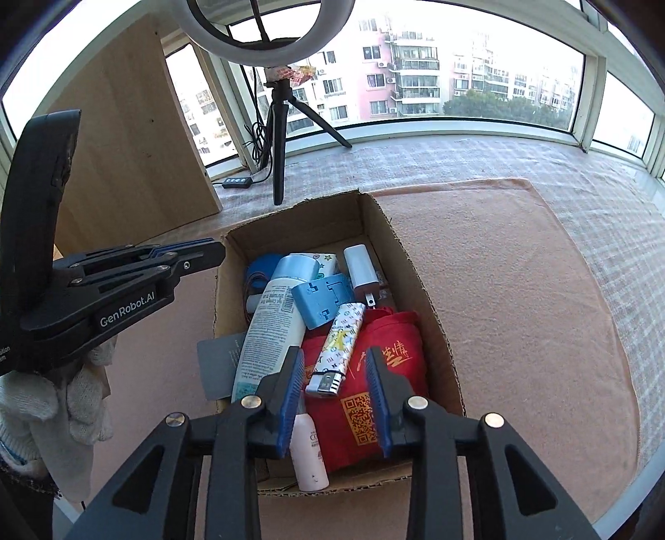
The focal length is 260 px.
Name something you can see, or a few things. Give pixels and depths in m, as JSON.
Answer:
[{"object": "patterned lighter", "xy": [339, 348], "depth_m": 0.168}, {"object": "pink mat", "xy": [520, 291], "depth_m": 0.230}, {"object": "blue plastic stand", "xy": [320, 301], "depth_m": 0.203}, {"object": "white spray bottle", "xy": [270, 328], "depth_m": 0.185}, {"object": "cardboard box", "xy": [432, 328], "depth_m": 0.175}, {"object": "white charger", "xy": [362, 272], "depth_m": 0.226}]

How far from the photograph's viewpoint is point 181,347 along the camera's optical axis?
0.882 feet

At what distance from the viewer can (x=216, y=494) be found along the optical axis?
1.62 inches

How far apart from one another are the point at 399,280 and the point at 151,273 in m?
0.19

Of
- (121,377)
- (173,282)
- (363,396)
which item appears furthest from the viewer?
(121,377)

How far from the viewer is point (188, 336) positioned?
275 mm

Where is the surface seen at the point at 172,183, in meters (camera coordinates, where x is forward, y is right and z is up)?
(0.345, -0.272, 0.176)

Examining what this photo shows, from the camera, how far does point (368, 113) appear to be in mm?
432

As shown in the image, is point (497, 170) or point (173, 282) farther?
point (497, 170)

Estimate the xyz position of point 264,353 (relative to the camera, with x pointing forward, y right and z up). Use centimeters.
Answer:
(17.4, -4.9, -4.7)

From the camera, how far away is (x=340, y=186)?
14.74 inches

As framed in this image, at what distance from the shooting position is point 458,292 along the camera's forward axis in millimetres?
245

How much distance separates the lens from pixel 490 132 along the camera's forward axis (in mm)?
411

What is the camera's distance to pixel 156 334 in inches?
11.28

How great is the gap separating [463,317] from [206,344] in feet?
0.77

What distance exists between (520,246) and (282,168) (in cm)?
35.2

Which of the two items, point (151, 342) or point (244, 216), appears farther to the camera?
point (244, 216)

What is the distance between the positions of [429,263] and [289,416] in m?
0.24
